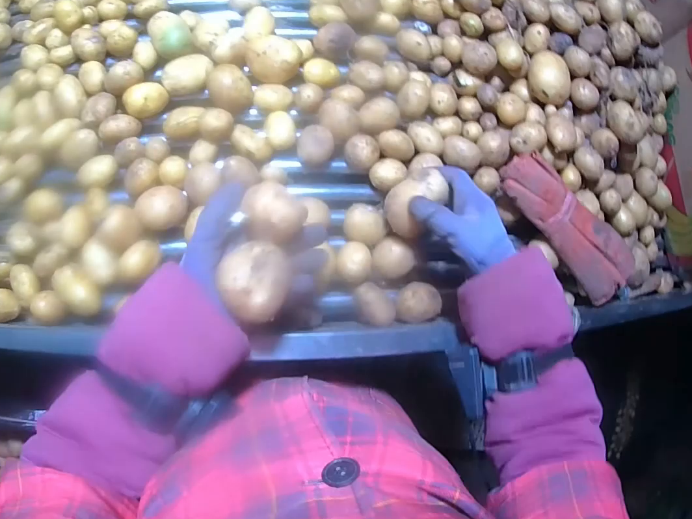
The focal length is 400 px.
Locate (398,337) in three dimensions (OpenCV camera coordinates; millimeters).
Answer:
(54, 76, 390)

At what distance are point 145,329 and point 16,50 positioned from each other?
0.487 m

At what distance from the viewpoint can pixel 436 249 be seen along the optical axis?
1.496 feet

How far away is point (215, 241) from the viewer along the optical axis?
0.290m

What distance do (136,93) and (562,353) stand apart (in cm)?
49.6

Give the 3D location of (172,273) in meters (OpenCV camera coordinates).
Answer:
(-0.131, 0.011, 0.283)

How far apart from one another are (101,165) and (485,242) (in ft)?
1.297

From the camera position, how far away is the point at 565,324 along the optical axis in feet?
1.025

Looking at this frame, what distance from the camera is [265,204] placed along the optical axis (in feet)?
0.943

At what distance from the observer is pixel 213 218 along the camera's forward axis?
0.290 metres

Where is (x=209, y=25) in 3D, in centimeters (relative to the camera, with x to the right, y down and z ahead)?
(-15.1, -28.3, 40.0)

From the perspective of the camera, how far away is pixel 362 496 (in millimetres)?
169

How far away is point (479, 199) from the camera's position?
361 mm

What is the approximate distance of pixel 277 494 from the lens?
17.3cm

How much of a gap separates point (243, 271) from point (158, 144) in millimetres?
219

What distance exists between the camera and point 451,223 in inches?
13.59
